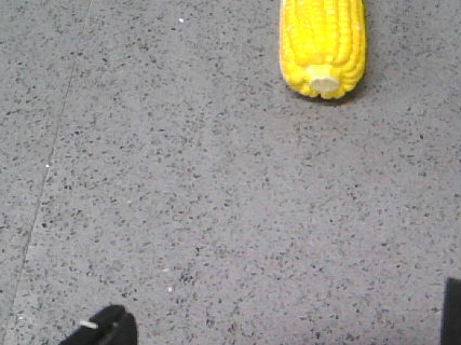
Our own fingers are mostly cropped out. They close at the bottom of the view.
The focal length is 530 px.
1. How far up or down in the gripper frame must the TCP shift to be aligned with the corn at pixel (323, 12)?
6.2 centimetres up
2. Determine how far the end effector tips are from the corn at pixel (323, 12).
23.2 centimetres
